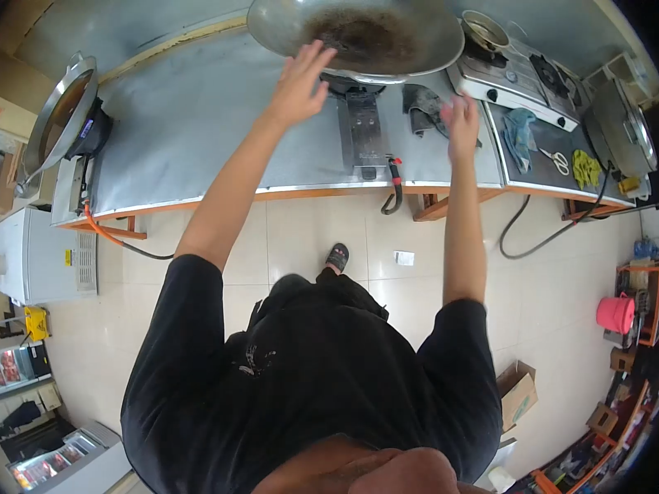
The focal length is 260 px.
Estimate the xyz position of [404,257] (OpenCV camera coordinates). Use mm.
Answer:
(452, 66, 1484)

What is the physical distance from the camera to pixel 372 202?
1460 mm

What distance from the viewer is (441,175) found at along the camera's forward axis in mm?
697

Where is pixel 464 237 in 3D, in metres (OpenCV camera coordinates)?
(0.234, -0.016, 0.395)

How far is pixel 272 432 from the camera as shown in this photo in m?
0.178

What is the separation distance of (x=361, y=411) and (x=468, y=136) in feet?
1.533

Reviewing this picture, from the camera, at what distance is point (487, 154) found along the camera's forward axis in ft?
2.169

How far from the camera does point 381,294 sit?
1.544m

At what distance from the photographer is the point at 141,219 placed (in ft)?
4.986

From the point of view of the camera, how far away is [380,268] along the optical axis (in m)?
1.485

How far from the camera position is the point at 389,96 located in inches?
27.61

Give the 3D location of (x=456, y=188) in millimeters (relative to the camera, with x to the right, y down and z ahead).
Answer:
(234, -105, 415)

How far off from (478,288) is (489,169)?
0.485 meters

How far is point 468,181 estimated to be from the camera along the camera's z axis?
15.64 inches

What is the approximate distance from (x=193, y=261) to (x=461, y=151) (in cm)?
47.3
